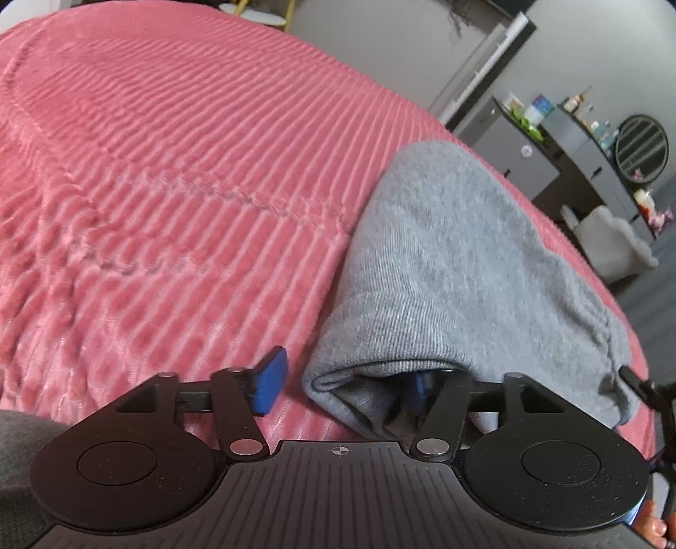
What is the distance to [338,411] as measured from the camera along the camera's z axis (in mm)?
139

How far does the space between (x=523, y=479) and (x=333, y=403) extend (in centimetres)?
10.3

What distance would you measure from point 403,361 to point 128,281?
13.8 centimetres

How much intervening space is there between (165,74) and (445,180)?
11.47 inches

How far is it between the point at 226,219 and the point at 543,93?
5.957 feet

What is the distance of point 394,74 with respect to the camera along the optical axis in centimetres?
152.9

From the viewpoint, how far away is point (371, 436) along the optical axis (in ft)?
0.460

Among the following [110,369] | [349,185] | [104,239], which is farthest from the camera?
[349,185]

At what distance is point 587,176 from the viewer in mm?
1111

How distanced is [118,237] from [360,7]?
1.874 metres

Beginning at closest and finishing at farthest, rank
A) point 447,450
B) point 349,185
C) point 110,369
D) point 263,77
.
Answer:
point 447,450, point 110,369, point 349,185, point 263,77

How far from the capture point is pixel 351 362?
115 millimetres

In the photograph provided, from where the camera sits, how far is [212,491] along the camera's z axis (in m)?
0.047

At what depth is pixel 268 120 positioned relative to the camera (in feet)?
0.848

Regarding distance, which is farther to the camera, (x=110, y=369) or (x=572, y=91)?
(x=572, y=91)

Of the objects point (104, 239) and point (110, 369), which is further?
point (104, 239)

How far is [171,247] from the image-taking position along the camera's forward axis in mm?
157

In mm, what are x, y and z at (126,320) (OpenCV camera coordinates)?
(-105, 21, 129)

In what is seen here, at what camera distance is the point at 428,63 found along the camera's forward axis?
4.680ft

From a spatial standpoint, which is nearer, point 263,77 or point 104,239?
point 104,239

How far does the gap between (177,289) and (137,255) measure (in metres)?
0.031

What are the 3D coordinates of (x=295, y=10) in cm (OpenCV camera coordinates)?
(-25.5, -156.1, 134.5)

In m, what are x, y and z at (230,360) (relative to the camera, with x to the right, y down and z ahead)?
(-0.052, 0.040, 0.142)
